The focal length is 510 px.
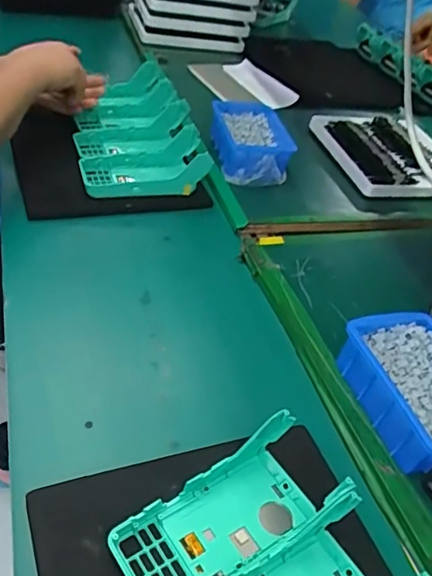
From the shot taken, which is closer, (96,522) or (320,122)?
(96,522)

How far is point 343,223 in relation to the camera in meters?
0.744

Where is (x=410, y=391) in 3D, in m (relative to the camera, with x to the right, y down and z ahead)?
(0.178, 0.096, 0.476)

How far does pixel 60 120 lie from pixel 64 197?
0.633 ft

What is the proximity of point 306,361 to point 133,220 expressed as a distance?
11.78 inches

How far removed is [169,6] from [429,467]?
0.986 meters

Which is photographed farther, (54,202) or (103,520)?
(54,202)

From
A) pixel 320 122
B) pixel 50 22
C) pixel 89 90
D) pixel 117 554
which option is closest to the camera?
pixel 117 554

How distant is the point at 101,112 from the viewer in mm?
840

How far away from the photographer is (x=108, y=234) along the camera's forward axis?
61.9cm

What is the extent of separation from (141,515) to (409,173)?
0.689 m

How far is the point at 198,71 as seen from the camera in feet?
3.598

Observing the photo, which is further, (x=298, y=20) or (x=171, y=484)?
(x=298, y=20)

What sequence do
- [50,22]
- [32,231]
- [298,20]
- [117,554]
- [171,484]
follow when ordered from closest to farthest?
[117,554] → [171,484] → [32,231] → [50,22] → [298,20]

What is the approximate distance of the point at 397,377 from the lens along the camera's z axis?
486mm

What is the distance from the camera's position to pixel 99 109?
83.9 cm

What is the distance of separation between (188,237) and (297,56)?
748 mm

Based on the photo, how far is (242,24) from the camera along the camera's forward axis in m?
1.165

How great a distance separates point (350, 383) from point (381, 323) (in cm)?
6.6

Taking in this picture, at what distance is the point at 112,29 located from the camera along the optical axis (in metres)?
1.200

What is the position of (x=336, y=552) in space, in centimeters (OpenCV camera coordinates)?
(9.1, 20.0, 37.1)

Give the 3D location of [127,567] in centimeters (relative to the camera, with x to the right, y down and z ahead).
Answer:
(-6.1, 19.6, 33.2)

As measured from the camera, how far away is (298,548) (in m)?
0.367
